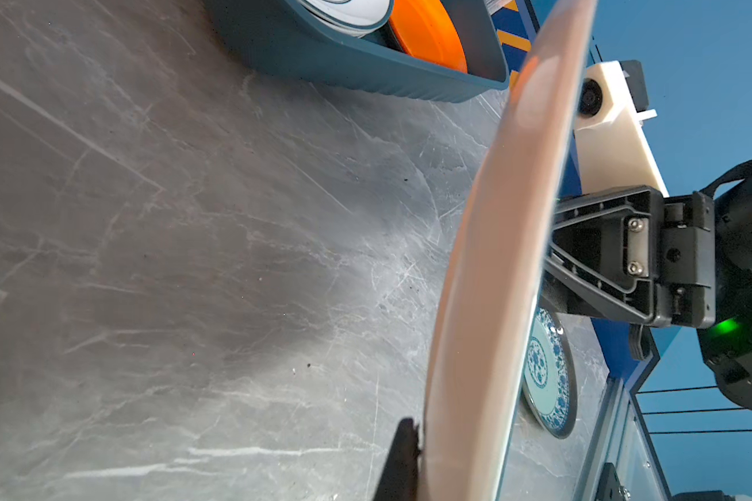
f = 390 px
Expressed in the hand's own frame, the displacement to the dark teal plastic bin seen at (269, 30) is 0.088 m to the left, 0.079 m up and 0.181 m forward.
